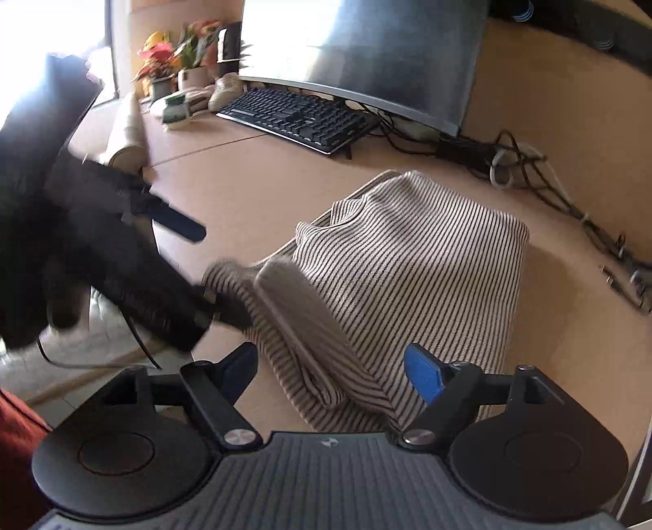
how much further back is point x=295, y=180 compared to point x=458, y=85
(Unit: inches)
Answer:
4.8
Along the viewing direction, how far away is point x=255, y=200? (Unit: inches)
Answer:
14.3
Along the viewing direction, how far away is point x=488, y=120? (Unit: inches)
Answer:
17.1
